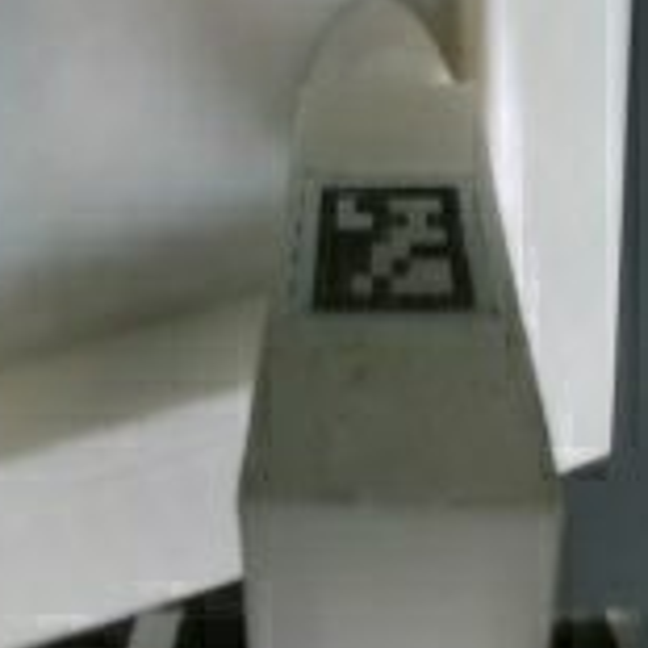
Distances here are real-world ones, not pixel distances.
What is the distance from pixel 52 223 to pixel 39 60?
21mm

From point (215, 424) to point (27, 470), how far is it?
0.039 meters

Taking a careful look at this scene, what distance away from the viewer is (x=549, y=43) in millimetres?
120

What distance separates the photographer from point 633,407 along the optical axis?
0.175 m

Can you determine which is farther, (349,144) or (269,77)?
(269,77)

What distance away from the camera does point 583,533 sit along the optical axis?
186 mm

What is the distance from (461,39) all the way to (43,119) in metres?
0.090

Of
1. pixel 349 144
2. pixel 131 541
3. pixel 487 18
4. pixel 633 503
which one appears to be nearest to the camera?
pixel 349 144

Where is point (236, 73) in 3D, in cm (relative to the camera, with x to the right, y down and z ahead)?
(-1.9, -3.1, 14.5)

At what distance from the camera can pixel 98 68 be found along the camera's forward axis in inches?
5.62

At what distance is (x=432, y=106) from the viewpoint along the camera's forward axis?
95 mm

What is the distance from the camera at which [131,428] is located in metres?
0.137

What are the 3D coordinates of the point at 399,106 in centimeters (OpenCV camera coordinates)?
(1.1, -1.8, 9.5)

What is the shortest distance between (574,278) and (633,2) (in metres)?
0.043

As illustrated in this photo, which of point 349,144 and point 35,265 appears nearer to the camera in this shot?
point 349,144

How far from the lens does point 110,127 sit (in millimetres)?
146

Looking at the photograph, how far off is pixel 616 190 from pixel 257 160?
7.6cm

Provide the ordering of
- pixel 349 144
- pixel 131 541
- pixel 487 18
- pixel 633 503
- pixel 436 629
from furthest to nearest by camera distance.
pixel 633 503 > pixel 131 541 > pixel 487 18 > pixel 349 144 > pixel 436 629

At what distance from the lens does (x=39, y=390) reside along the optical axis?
0.483 ft

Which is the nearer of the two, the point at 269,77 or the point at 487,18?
the point at 487,18

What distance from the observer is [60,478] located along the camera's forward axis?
0.457 ft

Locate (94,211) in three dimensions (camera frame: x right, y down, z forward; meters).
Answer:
(-0.052, -0.014, 0.151)

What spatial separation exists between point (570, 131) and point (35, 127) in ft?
0.366
